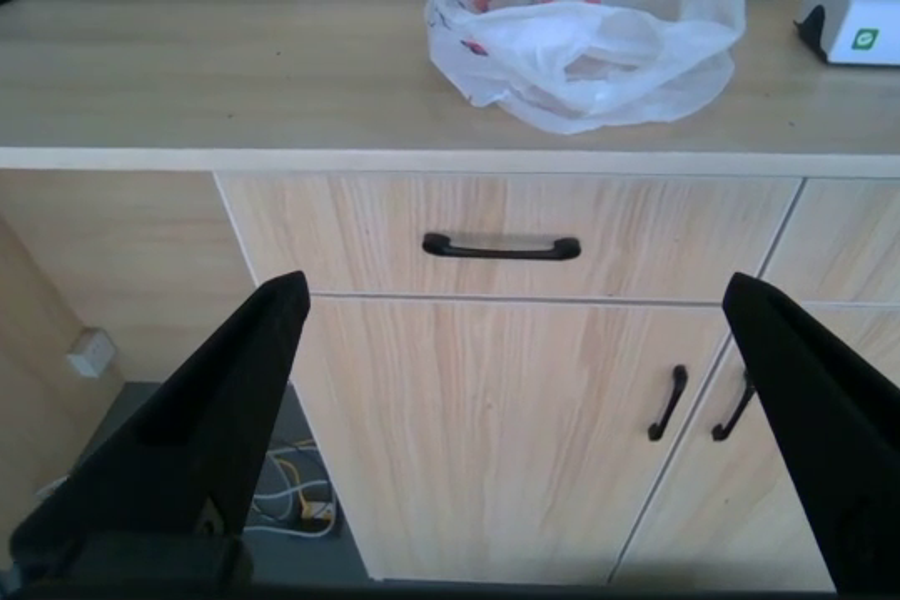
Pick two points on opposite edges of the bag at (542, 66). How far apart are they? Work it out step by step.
Real span: about 21.7 cm
Edges: (438, 66), (732, 66)
Span in pixels = 732 - 438 = 294 px
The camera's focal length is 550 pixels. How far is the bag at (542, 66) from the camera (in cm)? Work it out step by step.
Depth = focal length * real span / span in pixels = 550 * 21.7 / 294 = 40.6 cm
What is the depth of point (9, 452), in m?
1.095
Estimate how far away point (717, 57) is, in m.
0.395
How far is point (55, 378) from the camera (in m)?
1.163
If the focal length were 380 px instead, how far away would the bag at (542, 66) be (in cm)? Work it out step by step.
Depth = focal length * real span / span in pixels = 380 * 21.7 / 294 = 28.0 cm
